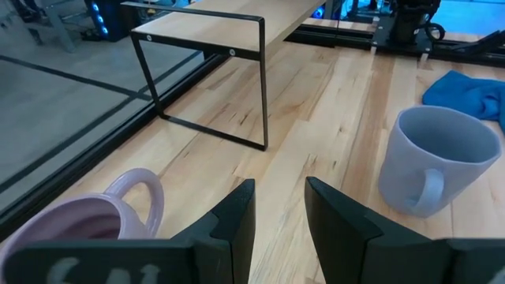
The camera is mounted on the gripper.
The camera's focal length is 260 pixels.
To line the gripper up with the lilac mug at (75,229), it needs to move 15.2 centimetres left.
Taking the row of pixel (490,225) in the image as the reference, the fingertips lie above it.
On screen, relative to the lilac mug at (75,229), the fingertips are higher.
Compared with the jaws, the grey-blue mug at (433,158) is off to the right.
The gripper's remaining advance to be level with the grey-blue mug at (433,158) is 10.8 centimetres.
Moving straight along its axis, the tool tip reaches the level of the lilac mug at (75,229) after 6.8 centimetres.
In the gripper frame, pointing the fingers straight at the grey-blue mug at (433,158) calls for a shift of 14.5 centimetres right and 3.1 centimetres down.
